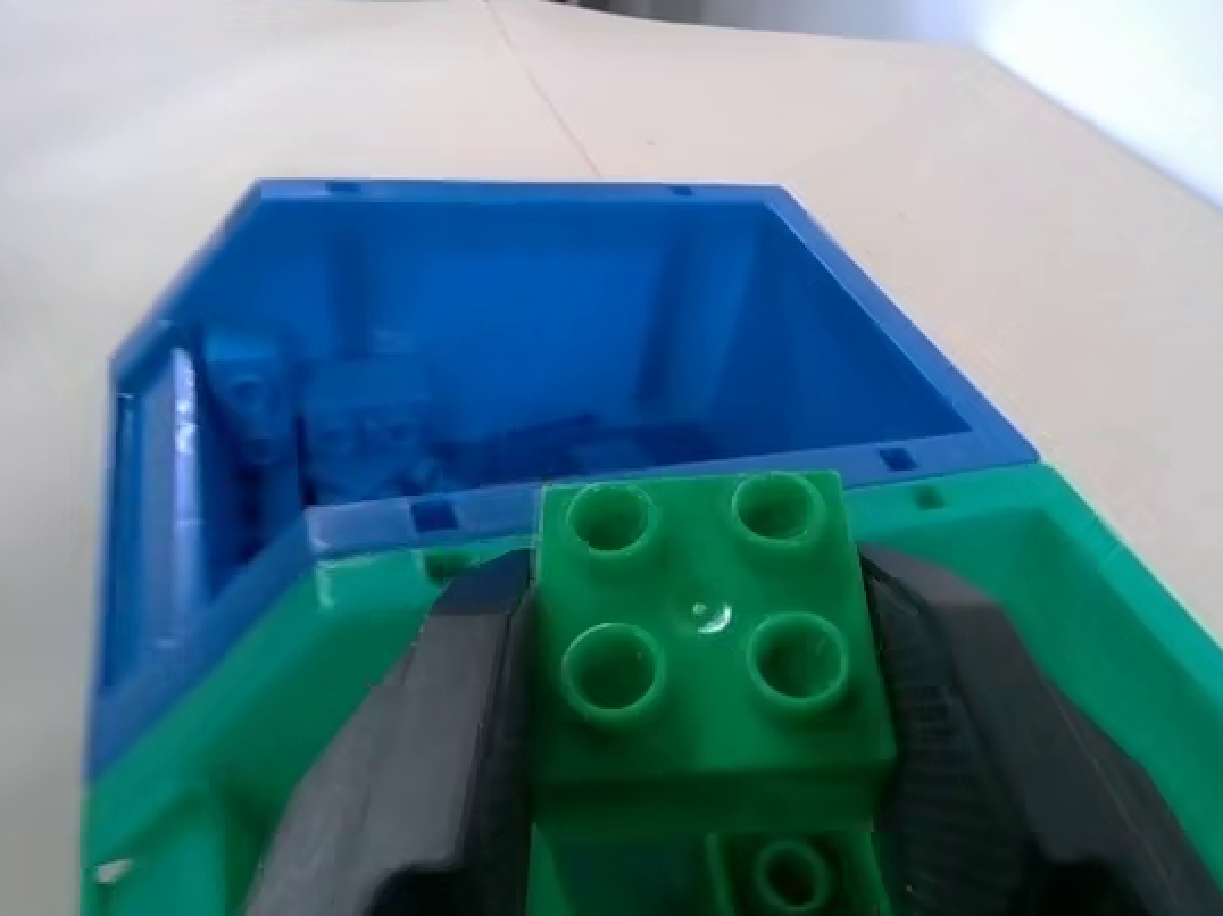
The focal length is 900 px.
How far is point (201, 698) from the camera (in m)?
0.129
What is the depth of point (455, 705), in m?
0.066
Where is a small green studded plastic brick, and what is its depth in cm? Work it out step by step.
Position in the image: (710, 698)
Opposite edges: (699, 479), (717, 828)
Span in the image = sqrt((717 - 699)^2 + (828 - 479)^2) = 349 px
True span ≈ 3.3 cm
Depth = focal length * true span / span in the image = 900 * 3.3 / 349 = 8.5 cm
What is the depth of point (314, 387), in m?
0.224
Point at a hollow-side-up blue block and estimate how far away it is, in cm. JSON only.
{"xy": [371, 369], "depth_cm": 22.9}
